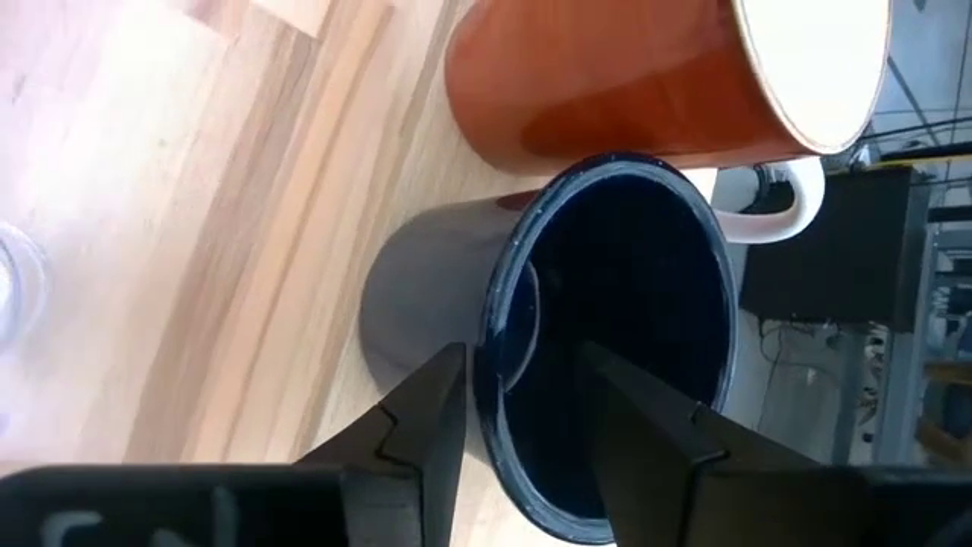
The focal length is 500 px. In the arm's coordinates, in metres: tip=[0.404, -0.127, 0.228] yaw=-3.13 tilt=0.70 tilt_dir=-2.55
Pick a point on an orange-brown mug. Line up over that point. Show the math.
Orange-brown mug: at (700, 82)
Spot straight below the gripper: (278, 304)
Offset right in the picture ≈ 0.038 m
Offset up in the picture ≈ 0.066 m
Picture right, in the arm's axes = (cos(yaw), sin(yaw)) = (cos(-3.13), sin(-3.13)) = (-1.000, -0.012)
Picture up, in the arm's axes = (-sin(yaw), cos(yaw)) = (0.012, -1.000)
Move = offset right · picture right + offset up · picture up = 0.038 · (-1.000, -0.012) + 0.066 · (0.012, -1.000) = (-0.037, -0.066) m
Goal = tip + move = (0.404, -0.127) + (-0.037, -0.066) = (0.367, -0.193) m
Distance to move = √((-0.037)² + (-0.066)²) = 0.076 m
Lined up before moving (within 0.02 m)? 0.076 ≥ 0.02, so no
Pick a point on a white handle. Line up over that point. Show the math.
White handle: at (747, 228)
Spot straight below the gripper: (278, 304)
Offset right in the picture ≈ 0.111 m
Offset up in the picture ≈ 0.037 m
Picture right, in the arm's axes = (cos(yaw), sin(yaw)) = (cos(-3.13), sin(-3.13)) = (-1.000, -0.012)
Picture up, in the arm's axes = (-sin(yaw), cos(yaw)) = (0.012, -1.000)
Move = offset right · picture right + offset up · picture up = 0.111 · (-1.000, -0.012) + 0.037 · (0.012, -1.000) = (-0.111, -0.038) m
Goal = tip + move = (0.404, -0.127) + (-0.111, -0.038) = (0.293, -0.165) m
Distance to move = √((-0.111)² + (-0.038)²) = 0.117 m
Lined up before moving (within 0.02 m)? 0.117 ≥ 0.02, so no
